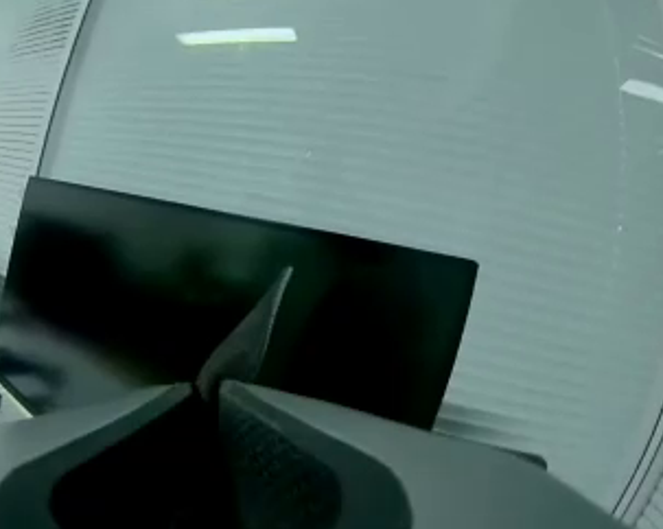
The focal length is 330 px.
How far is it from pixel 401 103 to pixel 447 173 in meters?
0.118

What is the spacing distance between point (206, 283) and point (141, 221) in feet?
0.365

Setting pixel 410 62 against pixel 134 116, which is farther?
pixel 134 116

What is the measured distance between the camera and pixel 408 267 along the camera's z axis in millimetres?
284

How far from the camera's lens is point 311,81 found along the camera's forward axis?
18.53 inches

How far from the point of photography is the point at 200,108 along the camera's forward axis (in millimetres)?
487

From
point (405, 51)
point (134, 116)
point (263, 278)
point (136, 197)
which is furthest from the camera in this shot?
point (134, 116)

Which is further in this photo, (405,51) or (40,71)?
(40,71)

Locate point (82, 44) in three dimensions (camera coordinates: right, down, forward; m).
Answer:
(-0.539, -0.518, 0.510)

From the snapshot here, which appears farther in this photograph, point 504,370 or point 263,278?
point 504,370

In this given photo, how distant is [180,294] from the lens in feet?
1.010

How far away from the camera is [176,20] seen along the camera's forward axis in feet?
1.603

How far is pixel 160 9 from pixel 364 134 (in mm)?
499

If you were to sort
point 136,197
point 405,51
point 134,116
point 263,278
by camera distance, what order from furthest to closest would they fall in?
point 134,116, point 405,51, point 136,197, point 263,278

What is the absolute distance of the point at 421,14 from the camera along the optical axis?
1.484 ft

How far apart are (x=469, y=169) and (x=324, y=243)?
0.278 metres

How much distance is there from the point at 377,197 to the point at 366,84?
17.1 cm

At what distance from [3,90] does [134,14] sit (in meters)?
0.491

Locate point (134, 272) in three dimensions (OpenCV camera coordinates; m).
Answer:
(-0.212, 0.012, 0.317)

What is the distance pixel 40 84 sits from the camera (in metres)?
0.518

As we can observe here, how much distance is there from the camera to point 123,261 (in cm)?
32.0

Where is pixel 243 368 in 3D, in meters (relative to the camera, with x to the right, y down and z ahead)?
(-0.028, 0.036, 0.109)

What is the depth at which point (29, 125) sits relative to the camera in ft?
1.710
